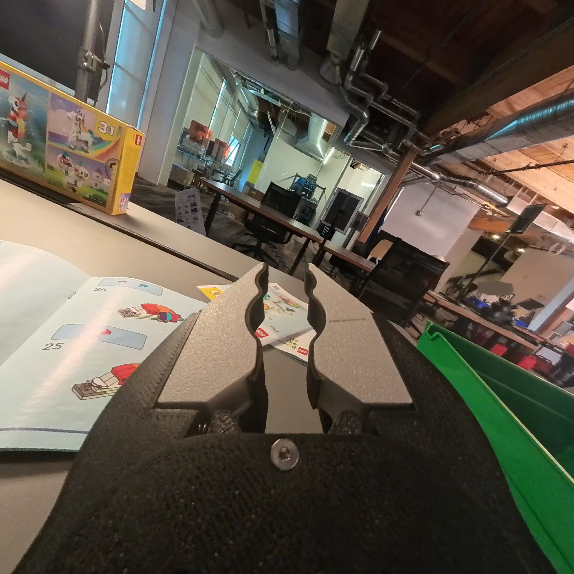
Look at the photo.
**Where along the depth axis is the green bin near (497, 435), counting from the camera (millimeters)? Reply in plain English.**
Depth: 141 mm.

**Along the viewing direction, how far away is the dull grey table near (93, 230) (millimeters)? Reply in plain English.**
333 mm or so.

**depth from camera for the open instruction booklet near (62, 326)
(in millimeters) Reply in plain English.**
174 mm, roughly.

